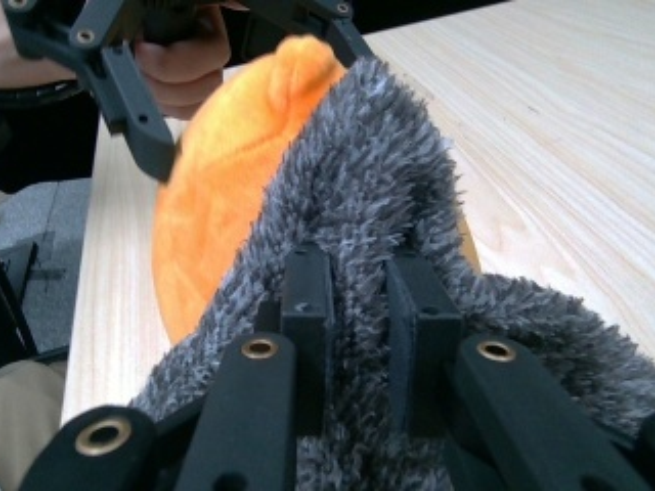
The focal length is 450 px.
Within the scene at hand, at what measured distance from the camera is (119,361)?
218mm

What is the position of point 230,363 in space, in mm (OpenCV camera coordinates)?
(-14, 17, 64)

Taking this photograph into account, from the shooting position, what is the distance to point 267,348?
2.69 inches

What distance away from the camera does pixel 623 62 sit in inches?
15.52

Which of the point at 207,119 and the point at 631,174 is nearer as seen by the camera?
the point at 207,119

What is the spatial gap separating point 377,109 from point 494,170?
228mm

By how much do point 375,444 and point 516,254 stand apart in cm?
18.7

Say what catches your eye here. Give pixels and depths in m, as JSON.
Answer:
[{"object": "grey fuzzy fabric", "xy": [365, 205], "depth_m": 0.098}]

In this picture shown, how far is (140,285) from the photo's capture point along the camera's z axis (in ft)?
0.836

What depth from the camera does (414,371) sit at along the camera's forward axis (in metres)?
0.075

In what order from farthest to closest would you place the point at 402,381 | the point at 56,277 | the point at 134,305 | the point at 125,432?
the point at 56,277
the point at 134,305
the point at 402,381
the point at 125,432

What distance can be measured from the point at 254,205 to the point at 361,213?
0.132 feet

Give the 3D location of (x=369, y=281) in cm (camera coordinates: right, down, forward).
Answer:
(0.9, 0.7, 9.3)

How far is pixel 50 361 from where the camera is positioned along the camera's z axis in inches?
16.43

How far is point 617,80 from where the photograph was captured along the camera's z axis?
1.221 feet

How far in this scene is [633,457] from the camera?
0.058 meters

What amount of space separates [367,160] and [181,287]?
71 millimetres

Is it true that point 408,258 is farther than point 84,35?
No
